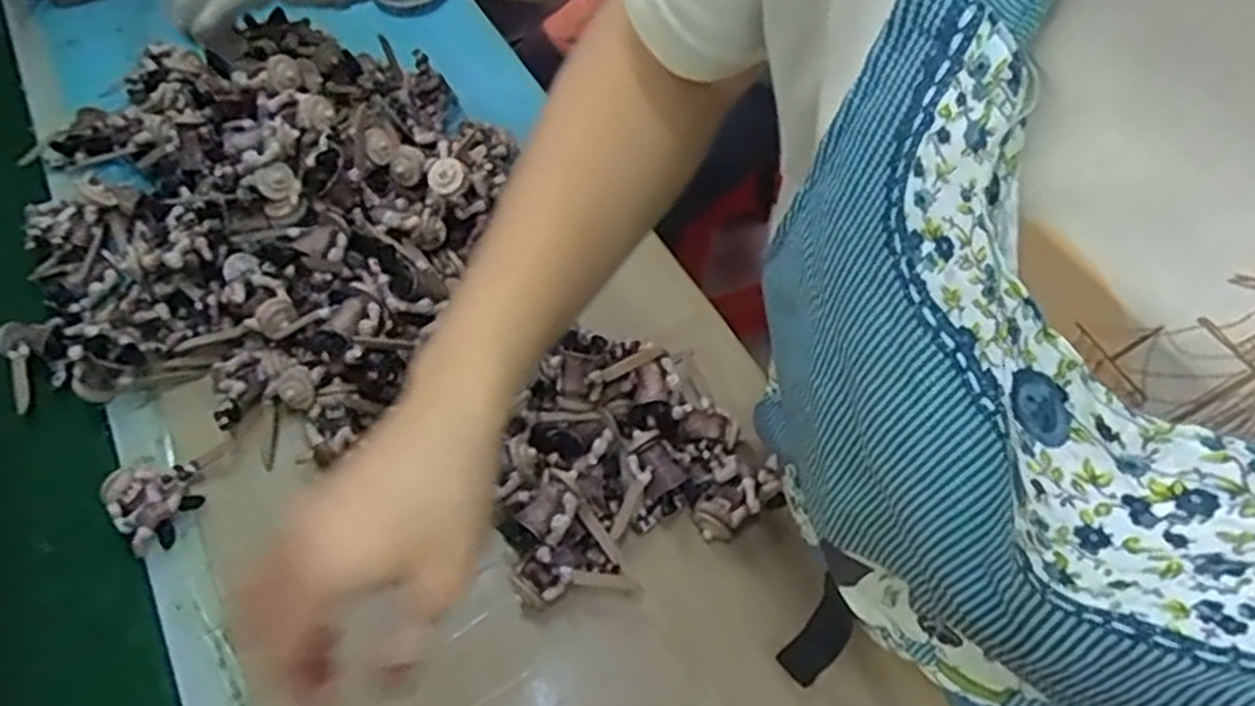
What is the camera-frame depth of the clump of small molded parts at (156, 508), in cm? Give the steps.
Edge pixels: (100, 500), (205, 500)
Physical size across the line of sight ≈ 7.0 cm
Size in pixels = 205 − 100 = 105 px
Focal length ≈ 800 px
Depth = focal length × physical size / size in pixels = 800 × 7.0 / 105 = 53.3 cm
